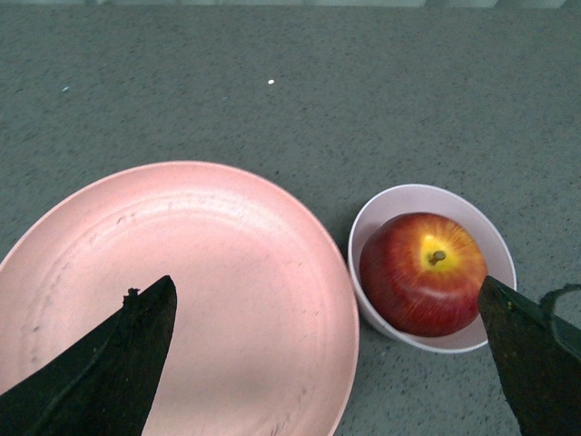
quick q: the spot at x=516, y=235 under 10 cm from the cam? nope
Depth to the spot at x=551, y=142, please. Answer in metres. The range from the camera to the spot at x=551, y=142 is 0.392 m.
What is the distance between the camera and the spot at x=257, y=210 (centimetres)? From where the picture was taken, the spot at x=257, y=210 is about 27.4 cm away.
